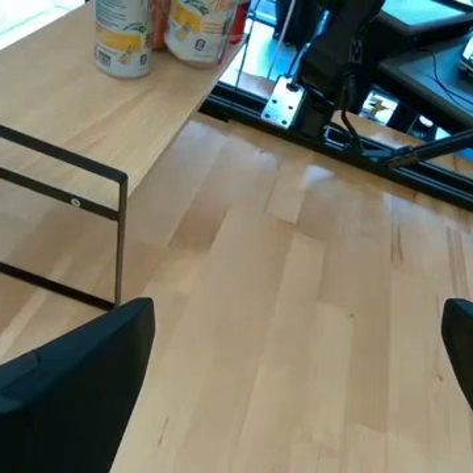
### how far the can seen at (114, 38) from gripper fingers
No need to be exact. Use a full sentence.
The gap from the gripper tips to the can seen at (114, 38) is around 15 in.

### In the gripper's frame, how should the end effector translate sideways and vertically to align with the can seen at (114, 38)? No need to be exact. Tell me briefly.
You'd move 6 in to the left and 4 in up.

